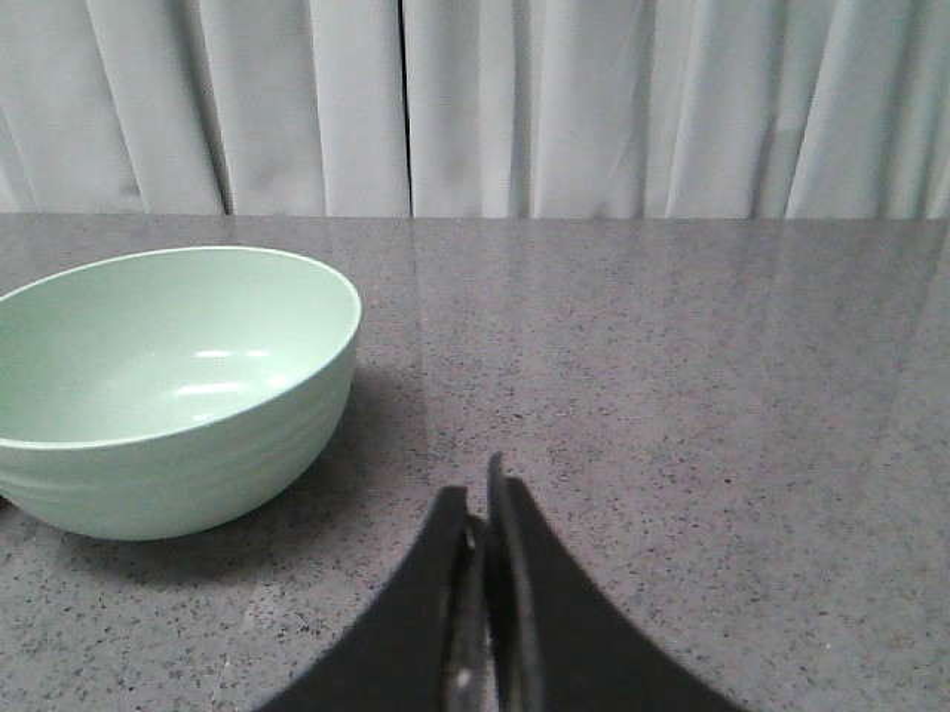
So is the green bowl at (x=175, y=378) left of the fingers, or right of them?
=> left
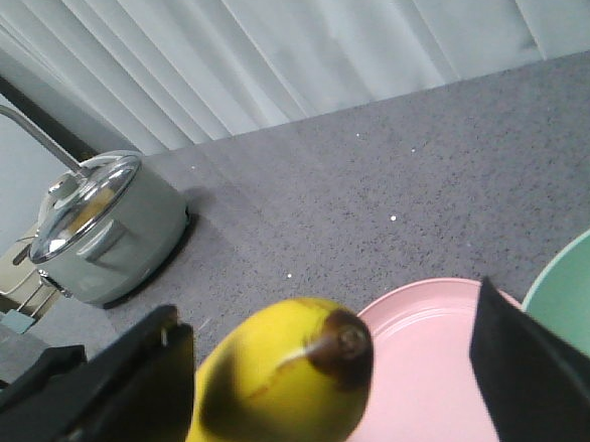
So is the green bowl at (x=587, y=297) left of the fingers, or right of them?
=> right
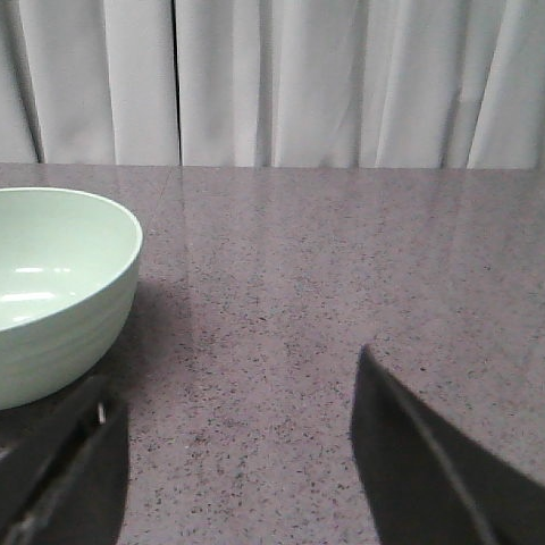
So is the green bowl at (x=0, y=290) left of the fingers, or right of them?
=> left
